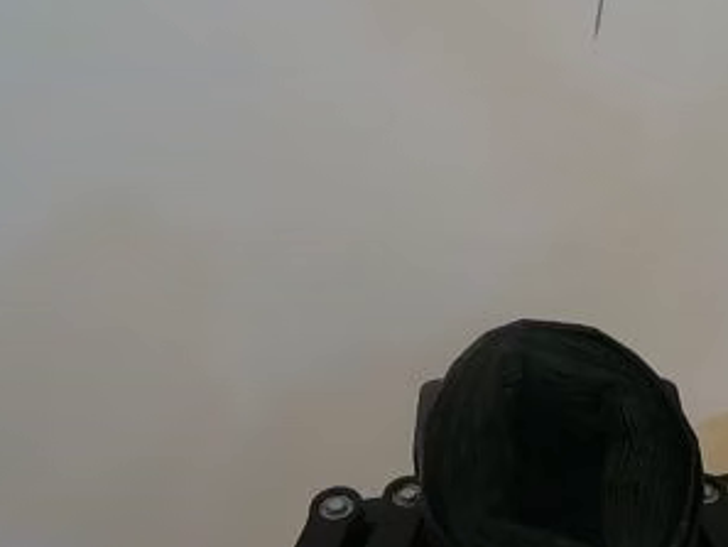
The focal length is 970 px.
(1) What's the range from the camera to the point at <47, 246>?
Solution: about 23.6 centimeters
(2) How far is the point at <506, 256> from where the picture was taken?
Solution: about 36.6 centimeters
(3) I'd like the distance from the camera to the point at <172, 325>.
Solution: about 26.6 centimeters
(4) What distance separates the point at <403, 285> from the camera?
Solution: about 32.8 centimeters
(5) How much distance separates the camera from the point at <290, 182>?
Solution: about 28.2 centimeters
(6) Would you say the point at <631, 172> lies more than 64 centimeters from where the camera is? Answer yes or no.
Solution: no
(7) What depth does the camera see the point at <57, 128> at?
Solution: about 23.0 centimeters
(8) Work out how far the point at <506, 256> is from the point at <631, 172>.
Solution: about 9.0 centimeters
